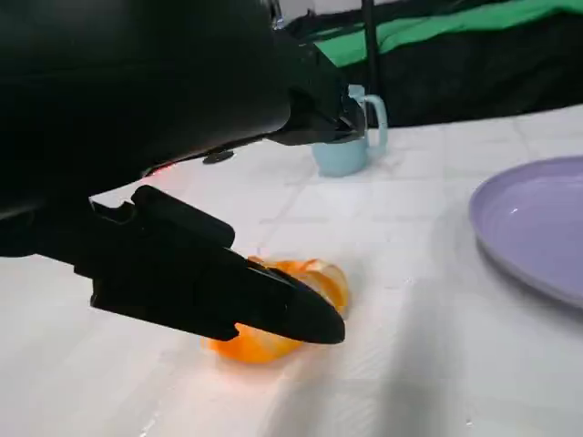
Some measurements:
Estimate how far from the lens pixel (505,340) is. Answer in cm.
21.7 cm
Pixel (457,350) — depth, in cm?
21.9 cm
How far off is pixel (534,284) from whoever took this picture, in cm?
22.4 cm
